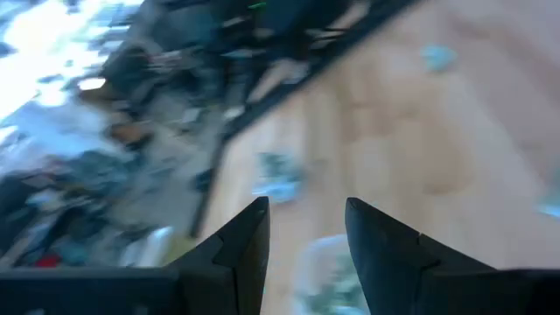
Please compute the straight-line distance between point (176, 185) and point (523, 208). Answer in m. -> 3.75 m
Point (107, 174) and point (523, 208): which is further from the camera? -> point (107, 174)
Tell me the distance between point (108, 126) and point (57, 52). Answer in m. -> 0.94 m
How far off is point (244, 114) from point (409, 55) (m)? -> 0.49 m
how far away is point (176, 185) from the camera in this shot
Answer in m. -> 3.63 m
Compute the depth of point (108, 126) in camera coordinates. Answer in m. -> 3.53 m
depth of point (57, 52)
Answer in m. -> 3.11 m
